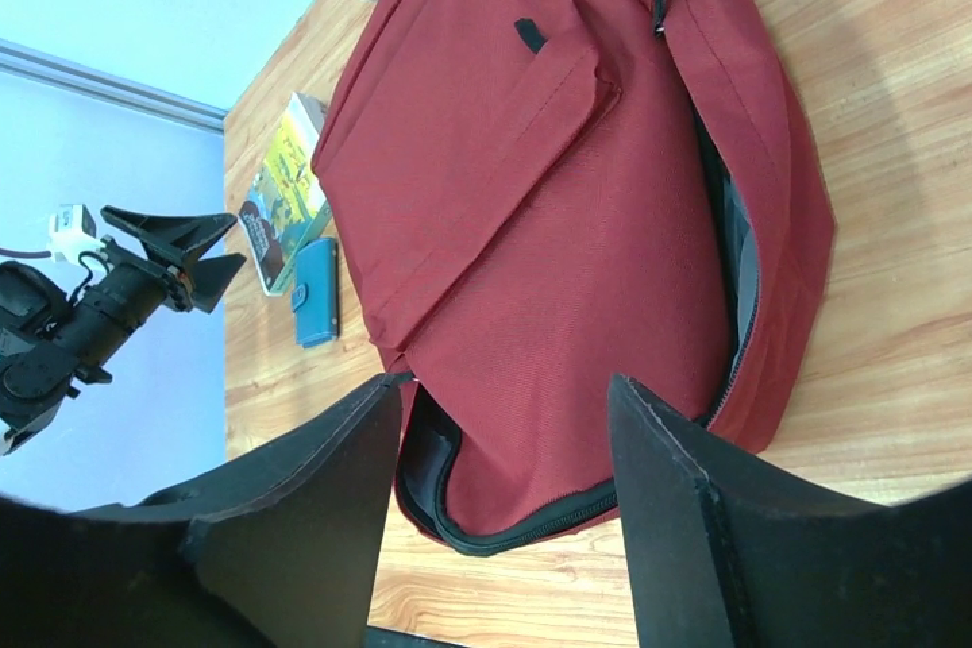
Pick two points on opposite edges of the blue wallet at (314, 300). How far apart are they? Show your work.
Physical span ≈ 11.0 cm
Endpoints: (313, 242), (315, 345)
Span in the image = √((315 − 313)² + (345 − 242)²) = 103 px
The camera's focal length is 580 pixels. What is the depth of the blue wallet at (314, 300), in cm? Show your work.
Depth = focal length × physical span ÷ span in the image = 580 × 11.0 ÷ 103 = 61.9 cm
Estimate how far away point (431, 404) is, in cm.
41.0
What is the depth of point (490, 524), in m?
0.268
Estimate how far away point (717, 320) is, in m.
0.235
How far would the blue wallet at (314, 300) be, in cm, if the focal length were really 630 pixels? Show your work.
Depth = focal length × physical span ÷ span in the image = 630 × 11.0 ÷ 103 = 67.3 cm
